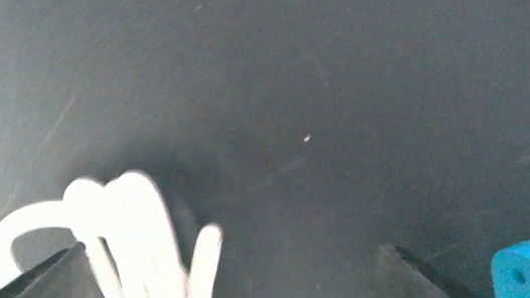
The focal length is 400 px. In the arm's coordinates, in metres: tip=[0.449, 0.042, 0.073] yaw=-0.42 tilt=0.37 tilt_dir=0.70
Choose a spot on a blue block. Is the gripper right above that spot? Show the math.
Blue block: pixel (519, 267)
Spot straight below the gripper: (205, 194)
Gap right in the image ≈ 0.113 m
Gap up in the image ≈ -0.024 m
Image right, in the arm's axes = (cos(yaw), sin(yaw)) = (cos(-0.42), sin(-0.42)) = (0.913, -0.408)
Image up, in the arm's axes = (-sin(yaw), cos(yaw)) = (0.408, 0.913)
Move = gap right × image right + gap up × image up = 0.113 × (0.913, -0.408) + (-0.024) × (0.408, 0.913) = (0.093, -0.068) m
Goal = tip + move = (0.449, 0.042) + (0.093, -0.068) = (0.542, -0.026) m
Length of the move = √(0.093² + (-0.068)²) = 0.115 m
Lined up (within 0.02 m)? 0.115 ≥ 0.02, so no
